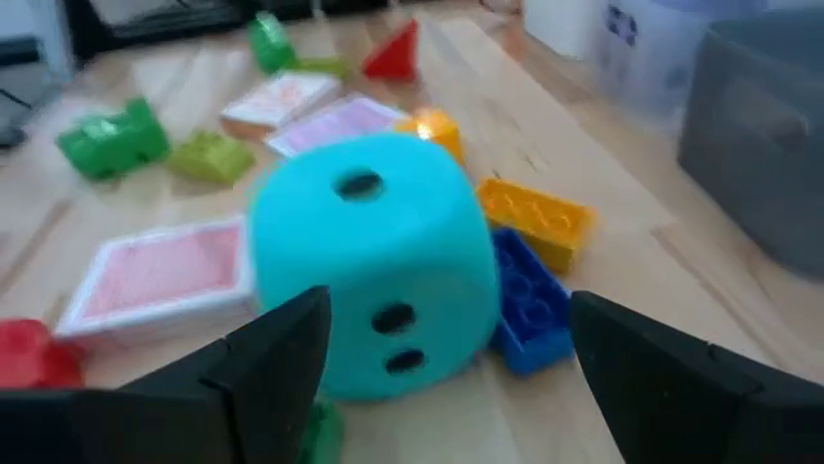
As seen in the photo, from the gripper the cyan die is off to the left.
In the image, the pink-backed card pack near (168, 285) is, relative to the blue brick near (533, 339), on the left.
the cyan die is the destination; in depth from the camera, the yellow brick near (554, 223) goes closer
Carrying the cyan die to the yellow brick near (554, 223) means a horizontal move to the right in the frame.
The blue brick near (533, 339) is the target; the vertical direction the cyan die needs to travel in the image is down.
depth from camera, the cyan die vs the pink-backed card pack: closer
